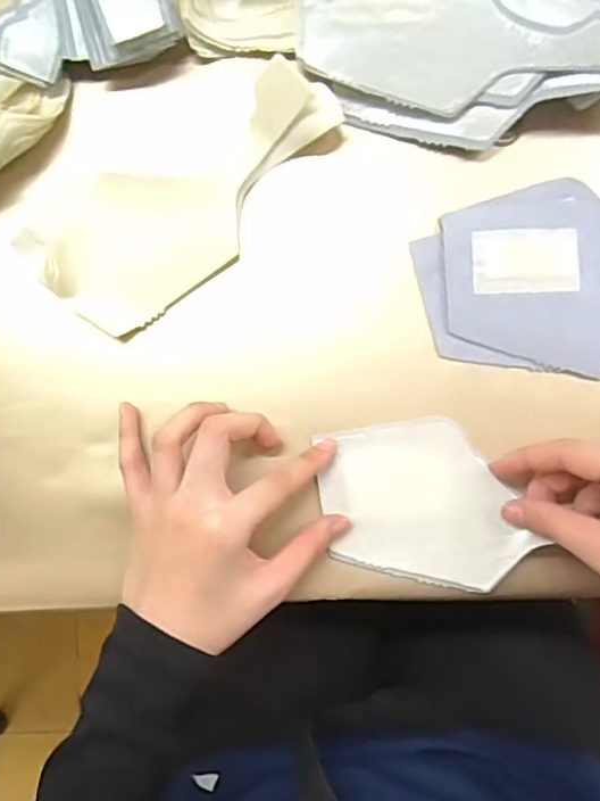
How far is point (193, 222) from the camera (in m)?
0.348
